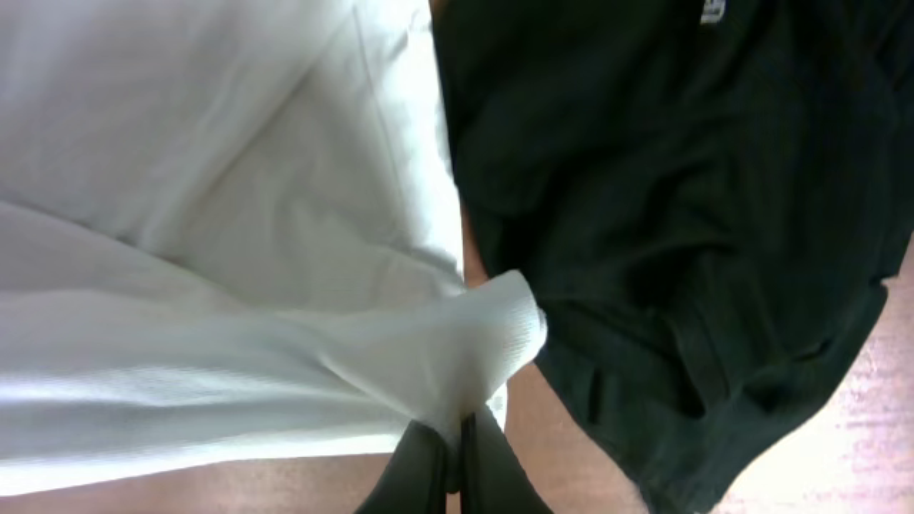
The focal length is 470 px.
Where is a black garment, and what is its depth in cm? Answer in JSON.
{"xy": [683, 150], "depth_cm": 20.3}
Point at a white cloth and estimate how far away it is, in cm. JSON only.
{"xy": [207, 249], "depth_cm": 23.5}
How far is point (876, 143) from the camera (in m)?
0.176
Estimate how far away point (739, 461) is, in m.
0.254
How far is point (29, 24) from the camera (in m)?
0.247
